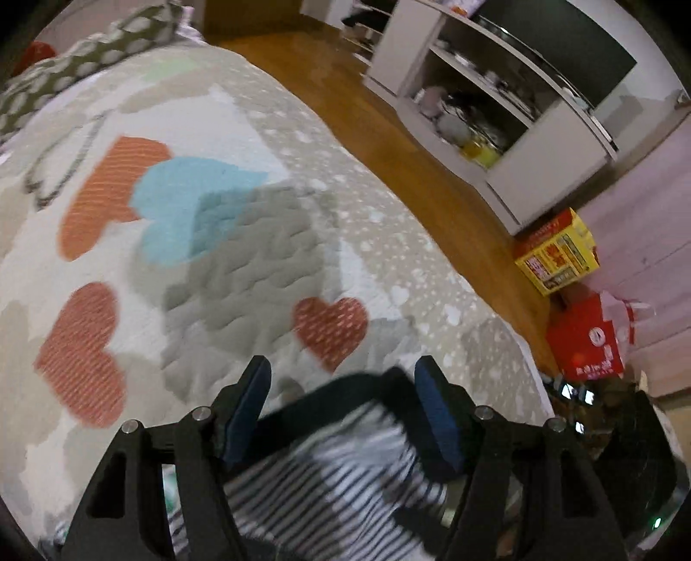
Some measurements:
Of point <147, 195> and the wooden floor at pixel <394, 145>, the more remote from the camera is the wooden floor at pixel <394, 145>.
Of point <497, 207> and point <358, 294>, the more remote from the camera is point <497, 207>.
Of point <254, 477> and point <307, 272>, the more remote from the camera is point <307, 272>.
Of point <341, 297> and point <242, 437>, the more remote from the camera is point <341, 297>.
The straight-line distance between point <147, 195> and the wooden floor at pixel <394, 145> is 1119 mm.
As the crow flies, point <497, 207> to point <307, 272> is 1206 mm.
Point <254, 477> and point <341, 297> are 114 mm apart.
